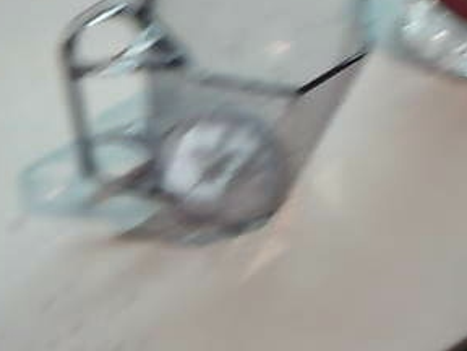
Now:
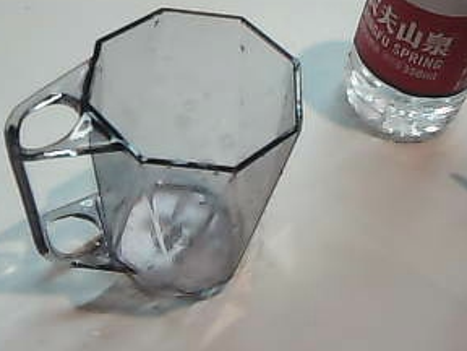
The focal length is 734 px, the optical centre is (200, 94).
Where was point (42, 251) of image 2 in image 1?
[86, 175]
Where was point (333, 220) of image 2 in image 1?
[385, 157]
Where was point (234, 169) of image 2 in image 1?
[293, 95]
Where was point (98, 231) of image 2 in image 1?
[141, 159]
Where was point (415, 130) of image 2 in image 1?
out of view
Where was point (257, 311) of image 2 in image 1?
[303, 247]
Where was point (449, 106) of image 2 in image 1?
out of view
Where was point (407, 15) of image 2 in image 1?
out of view
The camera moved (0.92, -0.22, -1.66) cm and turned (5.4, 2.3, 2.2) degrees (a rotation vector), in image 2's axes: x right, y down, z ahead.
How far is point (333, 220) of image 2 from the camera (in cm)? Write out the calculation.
Match in image 1: (385, 157)
Lens distortion: small
Corrected for the turn = (385, 157) rotated by (-5.4, -2.3, -2.2) degrees = (360, 220)
Disparity in x = 360 - 333 = 27 px
Pixels from centre = 360 - 200 = 160 px
Depth = (focal length · move right - pixels from centre · move ahead) / disparity = (734 · 0.92 - 160 · (-1.66)) / 27 = (675.28 - (-265.6)) / 27 = 940.88 / 27 = 34.8 cm
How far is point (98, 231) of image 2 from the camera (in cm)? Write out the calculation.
Match in image 1: (141, 159)
Lens distortion: small
Corrected for the turn = (141, 159) rotated by (-5.4, -2.3, -2.2) degrees = (114, 233)
Disparity in x = 114 - 98 = 16 px
Pixels from centre = 114 - 200 = -86 px
Depth = (focal length · move right - pixels from centre · move ahead) / disparity = (734 · 0.92 - (-86) · (-1.66)) / 16 = (675.28 - 142.76) / 16 = 532.52 / 16 = 33.3 cm
